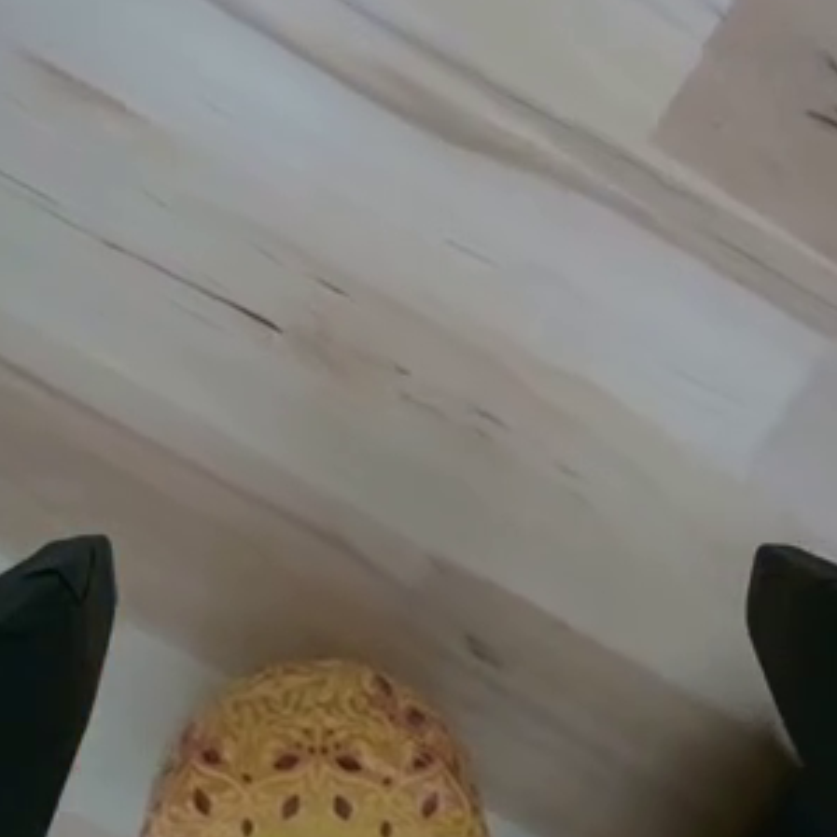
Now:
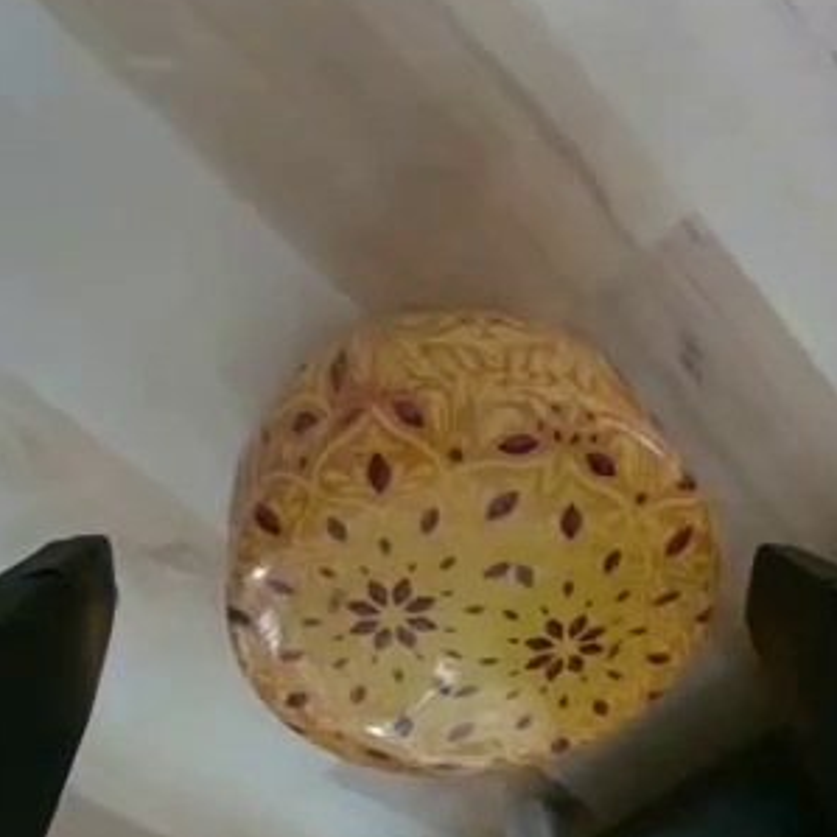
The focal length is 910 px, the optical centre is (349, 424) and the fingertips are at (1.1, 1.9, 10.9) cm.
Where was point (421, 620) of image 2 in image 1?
out of view
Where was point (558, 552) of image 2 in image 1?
[344, 836]
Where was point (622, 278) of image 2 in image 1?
[399, 603]
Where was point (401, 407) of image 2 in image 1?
[207, 753]
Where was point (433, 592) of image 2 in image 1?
out of view
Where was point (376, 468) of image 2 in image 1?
[200, 798]
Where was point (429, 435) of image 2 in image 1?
[226, 768]
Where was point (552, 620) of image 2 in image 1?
out of view
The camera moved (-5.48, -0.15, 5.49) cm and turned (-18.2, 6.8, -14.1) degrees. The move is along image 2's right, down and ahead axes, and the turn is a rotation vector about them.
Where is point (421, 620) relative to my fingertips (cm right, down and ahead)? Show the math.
Match in image 1: out of view, so can't triangulate
Depth ≈ 11.1 cm
Right of the camera = (x − centre x) × depth ÷ focal length = (421 − 349) × 11.1 ÷ 910 = 0.9 cm
Down from the camera = (y − centre y) × depth ÷ focal length = (620 − 424) × 11.1 ÷ 910 = 2.4 cm
Offset = (right, down, depth) − fingertips = (0.9, 2.4, 11.1) − (1.1, 1.9, 10.9) = (-0.2, 0.5, 0.2) cm
Would closing now pinch that exact spot? yes
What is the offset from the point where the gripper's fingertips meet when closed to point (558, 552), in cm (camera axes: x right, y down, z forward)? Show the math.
Match in image 1: (344, 836)
Lens distortion: small
Corrected for the turn = (344, 836) rotated by (18.2, -6.8, 14.1) degrees = (181, 502)
Parallax in x = 181 − 558 = -377 px
Pixels from centre = 181 − 349 = -168 px
Depth = (focal length × move right − pixels from centre × move ahead) ÷ parallax = (910 × (-5.48) − (-168) × 5.49) ÷ (-377) = (-4986.8 − (-922.32)) ÷ (-377) = -4064.48 ÷ (-377) = 10.8 cm
Right of the camera = (x − centre x) × depth ÷ focal length = (558 − 349) × 10.8 ÷ 910 = 2.5 cm
Down from the camera = (y − centre y) × depth ÷ focal length = (552 − 424) × 10.8 ÷ 910 = 1.5 cm
Offset = (right, down, depth) − fingertips = (2.5, 1.5, 10.8) − (1.1, 1.9, 10.9) = (1.4, -0.4, -0.1) cm
Would closing now pinch that exact spot? yes
